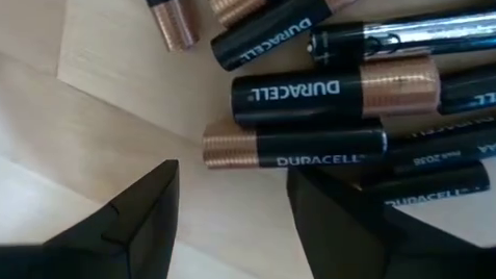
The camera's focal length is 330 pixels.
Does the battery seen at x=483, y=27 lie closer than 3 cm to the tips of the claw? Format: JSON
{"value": false}

